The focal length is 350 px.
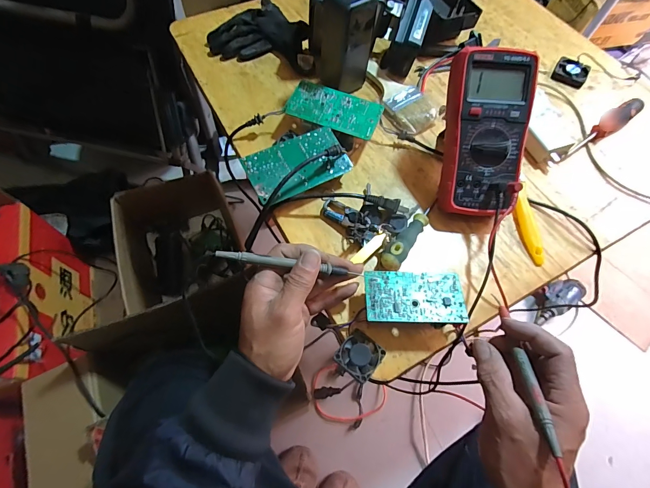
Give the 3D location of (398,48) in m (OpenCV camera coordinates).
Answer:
(0.107, -0.285, 0.503)

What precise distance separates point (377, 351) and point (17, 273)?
676 millimetres

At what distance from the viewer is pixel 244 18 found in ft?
1.820

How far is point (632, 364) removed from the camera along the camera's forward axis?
2.886 feet

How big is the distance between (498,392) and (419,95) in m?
0.403

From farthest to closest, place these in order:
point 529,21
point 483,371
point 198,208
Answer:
point 198,208, point 529,21, point 483,371

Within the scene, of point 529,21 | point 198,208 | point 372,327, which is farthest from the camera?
point 198,208

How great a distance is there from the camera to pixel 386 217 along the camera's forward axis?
422mm

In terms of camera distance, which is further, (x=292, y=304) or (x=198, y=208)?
(x=198, y=208)

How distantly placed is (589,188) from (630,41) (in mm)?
1136

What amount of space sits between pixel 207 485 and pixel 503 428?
0.757ft

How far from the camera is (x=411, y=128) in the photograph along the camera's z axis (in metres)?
0.492

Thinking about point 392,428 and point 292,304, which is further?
point 392,428

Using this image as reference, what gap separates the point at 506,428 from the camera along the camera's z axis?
263mm

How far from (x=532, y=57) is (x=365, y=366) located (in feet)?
1.228

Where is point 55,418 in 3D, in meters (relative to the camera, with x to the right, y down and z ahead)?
(-0.425, 0.275, 0.545)

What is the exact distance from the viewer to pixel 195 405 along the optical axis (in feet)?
0.985

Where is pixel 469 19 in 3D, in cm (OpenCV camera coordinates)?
(22.8, -35.4, 54.4)

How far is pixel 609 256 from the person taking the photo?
104.2 cm

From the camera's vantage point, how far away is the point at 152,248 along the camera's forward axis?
3.013 feet

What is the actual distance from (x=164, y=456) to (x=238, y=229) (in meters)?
0.795

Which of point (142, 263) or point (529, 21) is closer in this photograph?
point (529, 21)

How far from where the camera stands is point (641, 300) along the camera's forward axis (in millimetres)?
981
